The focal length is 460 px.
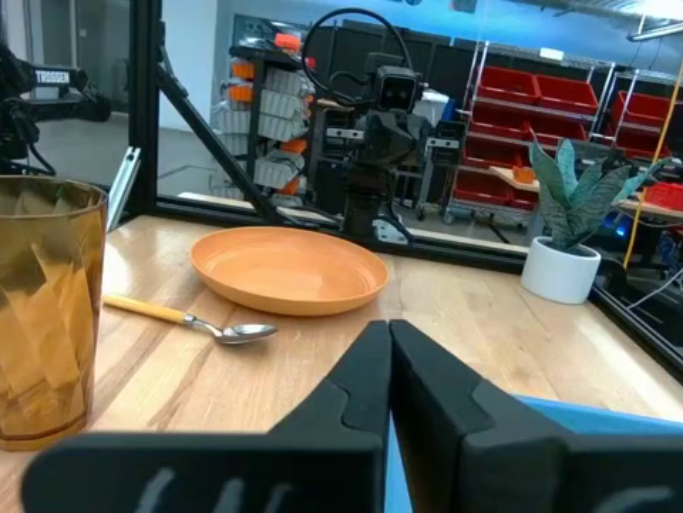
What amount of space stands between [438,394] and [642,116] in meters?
4.379

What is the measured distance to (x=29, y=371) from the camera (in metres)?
0.258

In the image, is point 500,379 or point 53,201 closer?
point 53,201

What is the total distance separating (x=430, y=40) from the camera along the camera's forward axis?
3614 mm

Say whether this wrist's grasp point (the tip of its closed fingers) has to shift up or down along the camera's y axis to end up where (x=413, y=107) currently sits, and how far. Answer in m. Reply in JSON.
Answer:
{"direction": "up", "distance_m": 0.210}

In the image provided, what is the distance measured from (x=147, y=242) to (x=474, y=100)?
344.6 centimetres

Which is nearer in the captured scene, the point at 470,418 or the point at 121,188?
the point at 470,418

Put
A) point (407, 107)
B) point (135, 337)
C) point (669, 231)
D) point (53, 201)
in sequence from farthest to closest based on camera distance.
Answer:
1. point (669, 231)
2. point (407, 107)
3. point (135, 337)
4. point (53, 201)

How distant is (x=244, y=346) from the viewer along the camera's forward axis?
1.383 feet

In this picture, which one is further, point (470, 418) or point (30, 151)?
point (30, 151)

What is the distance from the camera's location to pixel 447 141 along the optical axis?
59.7cm

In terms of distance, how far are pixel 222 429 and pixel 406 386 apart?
0.896ft

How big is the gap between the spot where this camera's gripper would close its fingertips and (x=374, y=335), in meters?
0.015

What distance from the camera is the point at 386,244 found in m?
0.733

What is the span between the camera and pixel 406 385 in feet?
0.270

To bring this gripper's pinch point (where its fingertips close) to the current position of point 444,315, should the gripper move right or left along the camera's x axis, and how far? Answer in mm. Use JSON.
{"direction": "right", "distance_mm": 113}

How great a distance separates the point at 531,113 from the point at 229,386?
3.839m

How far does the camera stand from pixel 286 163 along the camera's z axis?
113.16 inches

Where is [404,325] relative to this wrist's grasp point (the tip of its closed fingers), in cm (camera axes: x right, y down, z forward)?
(0.4, -0.4, -0.8)

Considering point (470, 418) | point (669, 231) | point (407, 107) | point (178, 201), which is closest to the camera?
point (470, 418)

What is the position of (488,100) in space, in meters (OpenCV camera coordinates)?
(1.145, -1.212, 3.575)

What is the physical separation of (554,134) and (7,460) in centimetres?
404.9

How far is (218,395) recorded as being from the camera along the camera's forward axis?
35.2 centimetres

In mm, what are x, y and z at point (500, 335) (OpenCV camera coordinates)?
(181, 90, 525)

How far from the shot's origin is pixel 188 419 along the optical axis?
32.3cm

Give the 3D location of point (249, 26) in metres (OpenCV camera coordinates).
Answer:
(-0.895, -2.237, 4.456)

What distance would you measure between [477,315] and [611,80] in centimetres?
394.0
